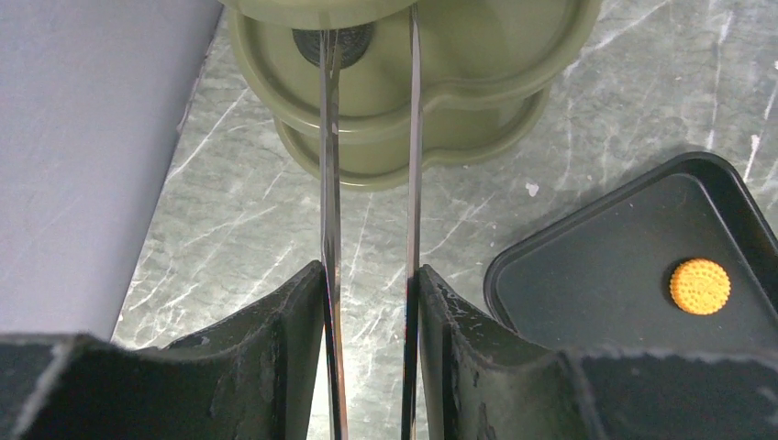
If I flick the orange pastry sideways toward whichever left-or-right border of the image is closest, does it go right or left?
right

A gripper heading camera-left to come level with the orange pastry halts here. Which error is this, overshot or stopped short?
overshot

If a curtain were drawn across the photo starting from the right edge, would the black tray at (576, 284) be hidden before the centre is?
yes

